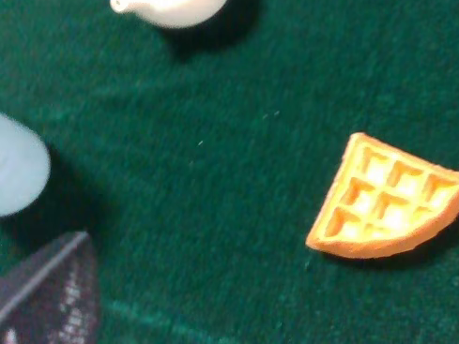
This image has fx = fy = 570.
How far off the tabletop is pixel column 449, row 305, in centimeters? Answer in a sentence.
Its height is 0.0 centimeters.
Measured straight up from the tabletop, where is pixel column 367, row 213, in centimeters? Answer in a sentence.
It's 3.4 centimeters up.
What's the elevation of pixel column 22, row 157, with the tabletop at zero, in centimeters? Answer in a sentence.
Its height is 4.1 centimeters.
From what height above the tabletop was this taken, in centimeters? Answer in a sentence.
The camera is at 39.8 centimeters.
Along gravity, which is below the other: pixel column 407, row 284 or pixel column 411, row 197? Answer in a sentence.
Pixel column 407, row 284 is lower.
